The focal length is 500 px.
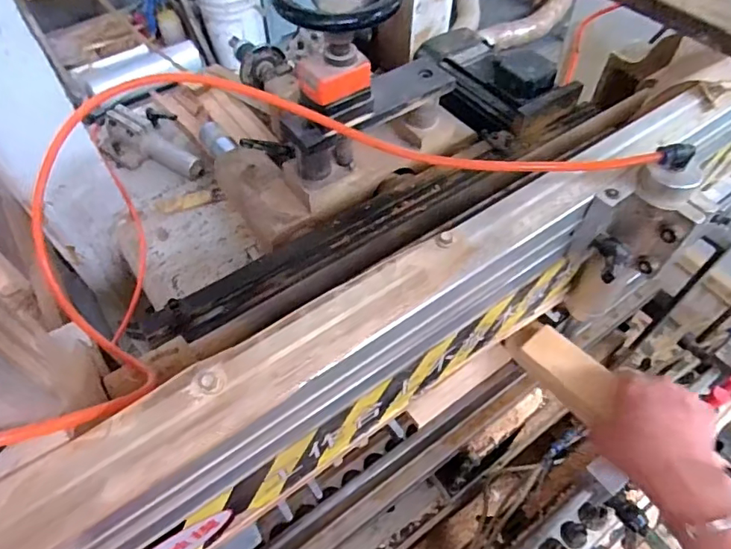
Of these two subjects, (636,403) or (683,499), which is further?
(636,403)

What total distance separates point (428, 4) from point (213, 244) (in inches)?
21.90

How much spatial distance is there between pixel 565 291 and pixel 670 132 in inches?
6.60

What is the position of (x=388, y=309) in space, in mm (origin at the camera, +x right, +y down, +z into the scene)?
(14, 21, 297)

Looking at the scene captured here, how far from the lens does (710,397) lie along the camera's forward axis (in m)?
0.615

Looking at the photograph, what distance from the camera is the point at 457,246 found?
31.8 centimetres

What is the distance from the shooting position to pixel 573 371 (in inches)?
18.82

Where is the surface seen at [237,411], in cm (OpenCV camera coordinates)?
(-6.7, 7.1, 26.0)

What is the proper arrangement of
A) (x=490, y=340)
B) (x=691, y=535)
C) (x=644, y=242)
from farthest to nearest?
1. (x=490, y=340)
2. (x=644, y=242)
3. (x=691, y=535)

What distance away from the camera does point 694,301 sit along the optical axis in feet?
4.971

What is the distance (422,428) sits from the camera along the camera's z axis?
1.638 ft

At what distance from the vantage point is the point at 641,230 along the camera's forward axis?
1.257ft

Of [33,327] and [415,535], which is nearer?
[33,327]

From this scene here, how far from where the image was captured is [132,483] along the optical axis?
240mm

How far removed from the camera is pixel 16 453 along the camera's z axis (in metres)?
0.241

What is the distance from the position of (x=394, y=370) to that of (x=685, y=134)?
0.305m

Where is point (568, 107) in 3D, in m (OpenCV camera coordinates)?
(0.288, -0.238, 0.708)

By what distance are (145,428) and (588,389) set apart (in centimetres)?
38.8

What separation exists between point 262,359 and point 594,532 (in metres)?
0.480

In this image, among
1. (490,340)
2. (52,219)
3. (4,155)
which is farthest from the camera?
(52,219)

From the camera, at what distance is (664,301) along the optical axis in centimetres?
87.6

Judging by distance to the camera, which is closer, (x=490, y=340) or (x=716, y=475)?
(x=716, y=475)

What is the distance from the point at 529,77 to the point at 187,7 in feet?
7.601
